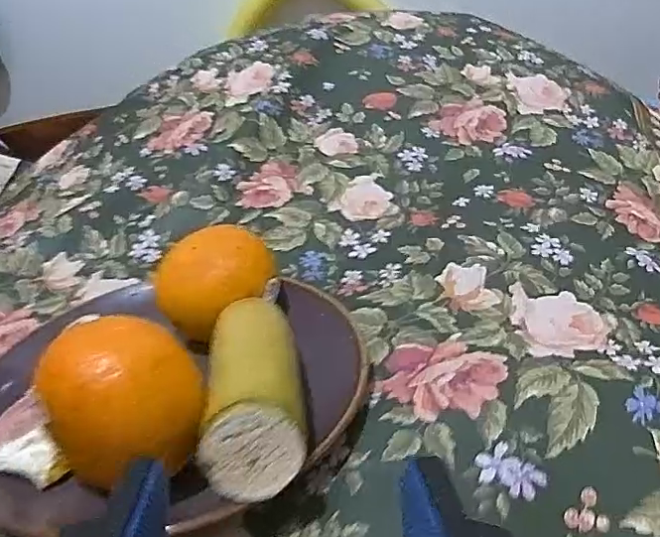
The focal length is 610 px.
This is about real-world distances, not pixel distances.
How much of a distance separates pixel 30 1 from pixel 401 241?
148.6 centimetres

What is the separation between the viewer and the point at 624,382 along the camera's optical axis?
243 millimetres

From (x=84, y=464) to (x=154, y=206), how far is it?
0.268 meters

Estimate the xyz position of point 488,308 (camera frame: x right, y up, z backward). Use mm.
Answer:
(82, -19, -308)

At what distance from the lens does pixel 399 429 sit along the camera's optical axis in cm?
23.7

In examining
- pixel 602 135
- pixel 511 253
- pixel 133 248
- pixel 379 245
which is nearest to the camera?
pixel 511 253

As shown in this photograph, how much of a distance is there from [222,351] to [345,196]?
21.3 cm

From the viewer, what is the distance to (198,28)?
4.626 ft

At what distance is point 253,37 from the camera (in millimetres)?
603

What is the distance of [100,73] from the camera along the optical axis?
1.507 metres

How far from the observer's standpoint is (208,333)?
0.961 ft

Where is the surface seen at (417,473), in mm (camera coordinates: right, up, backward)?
(16, -37, -107)

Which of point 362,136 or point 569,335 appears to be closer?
point 569,335

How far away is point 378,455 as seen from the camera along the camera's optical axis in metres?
0.228

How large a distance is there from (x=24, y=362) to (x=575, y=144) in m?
0.407

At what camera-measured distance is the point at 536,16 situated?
128.3 cm

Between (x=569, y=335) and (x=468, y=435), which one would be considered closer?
(x=468, y=435)

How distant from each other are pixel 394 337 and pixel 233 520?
121 mm

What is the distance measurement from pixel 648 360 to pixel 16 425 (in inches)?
11.23

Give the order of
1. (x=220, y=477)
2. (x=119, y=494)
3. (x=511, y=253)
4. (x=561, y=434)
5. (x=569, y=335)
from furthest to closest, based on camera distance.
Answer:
(x=511, y=253), (x=569, y=335), (x=561, y=434), (x=220, y=477), (x=119, y=494)

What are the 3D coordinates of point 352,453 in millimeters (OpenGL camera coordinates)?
(9, -71, -230)

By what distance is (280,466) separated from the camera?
189 mm

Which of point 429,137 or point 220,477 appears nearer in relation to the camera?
point 220,477
